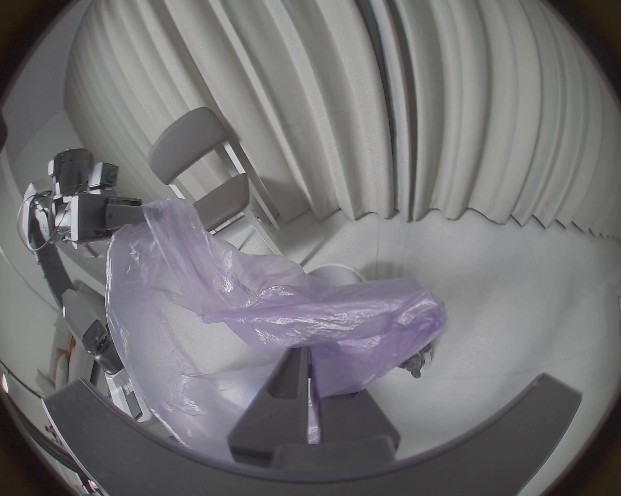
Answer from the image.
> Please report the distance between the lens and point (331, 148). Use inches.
Looks like 24.9 in.
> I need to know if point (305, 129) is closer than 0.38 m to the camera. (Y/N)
N
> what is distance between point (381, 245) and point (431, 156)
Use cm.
About 43.6 cm, straight-line.
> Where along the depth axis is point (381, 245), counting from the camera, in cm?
Its depth is about 73.8 cm.
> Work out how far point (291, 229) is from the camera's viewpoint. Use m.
The depth is 1.022 m.
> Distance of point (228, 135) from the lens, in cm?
Maybe 61.2 cm.
